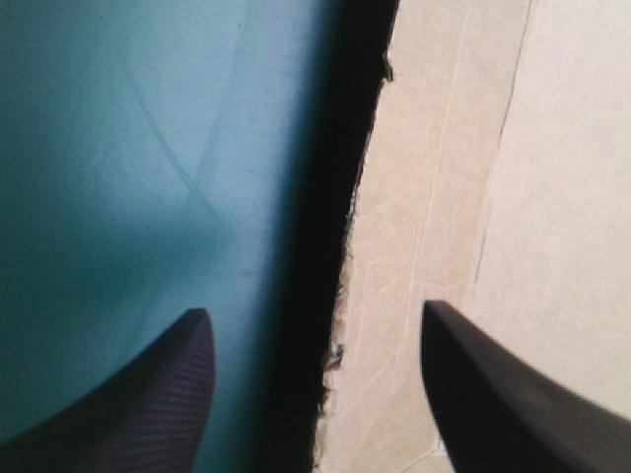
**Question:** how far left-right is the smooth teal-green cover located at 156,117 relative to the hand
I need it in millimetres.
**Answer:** 54 millimetres left

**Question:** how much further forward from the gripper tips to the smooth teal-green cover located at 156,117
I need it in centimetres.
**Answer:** 6.6 centimetres

